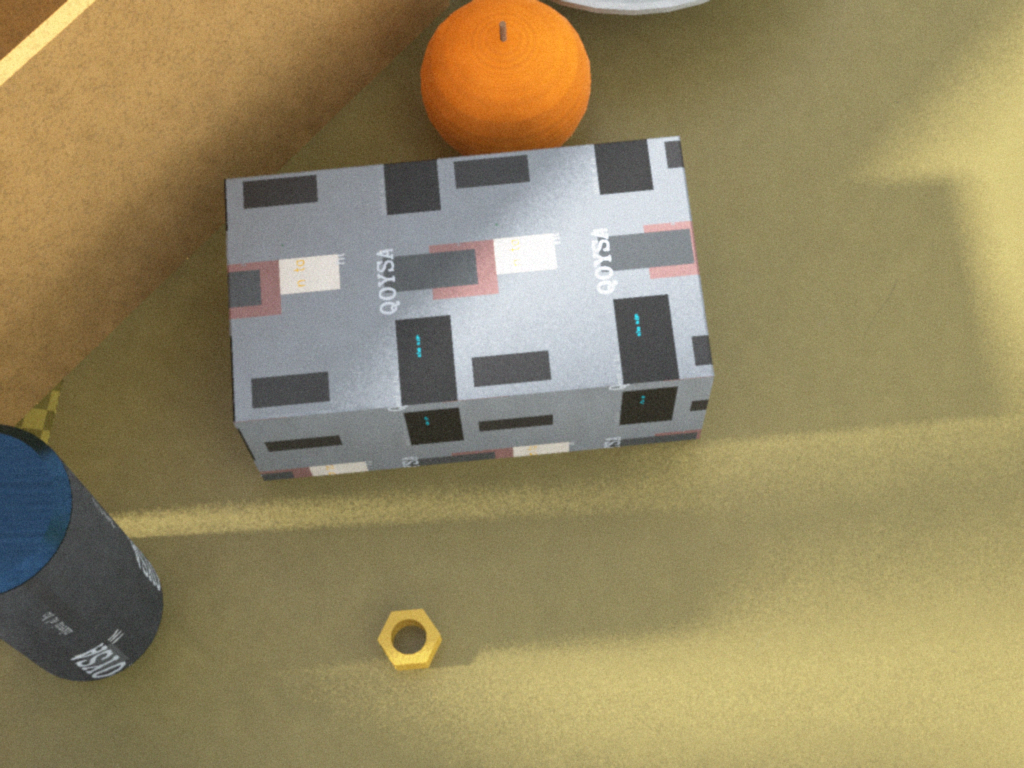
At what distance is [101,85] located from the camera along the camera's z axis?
0.552 meters

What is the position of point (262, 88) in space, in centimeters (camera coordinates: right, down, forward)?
(-9.1, -10.8, 63.6)

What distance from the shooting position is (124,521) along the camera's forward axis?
2.103ft

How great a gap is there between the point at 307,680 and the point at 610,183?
0.677 feet

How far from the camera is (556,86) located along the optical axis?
642mm

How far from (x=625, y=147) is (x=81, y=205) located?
18.9 centimetres

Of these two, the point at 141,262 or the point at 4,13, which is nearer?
the point at 141,262

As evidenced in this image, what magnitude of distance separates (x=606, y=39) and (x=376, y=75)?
0.095 m

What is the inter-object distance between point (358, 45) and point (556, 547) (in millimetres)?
210

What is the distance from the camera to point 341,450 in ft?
2.034

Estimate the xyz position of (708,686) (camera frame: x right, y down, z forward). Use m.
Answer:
(0.069, 0.107, 0.614)

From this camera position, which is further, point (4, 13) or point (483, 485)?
point (4, 13)

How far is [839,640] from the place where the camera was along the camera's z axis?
0.619 metres

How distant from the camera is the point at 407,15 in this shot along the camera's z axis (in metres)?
0.691

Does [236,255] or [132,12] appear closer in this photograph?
[132,12]

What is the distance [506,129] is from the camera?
0.644m

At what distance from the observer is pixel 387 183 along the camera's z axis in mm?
612
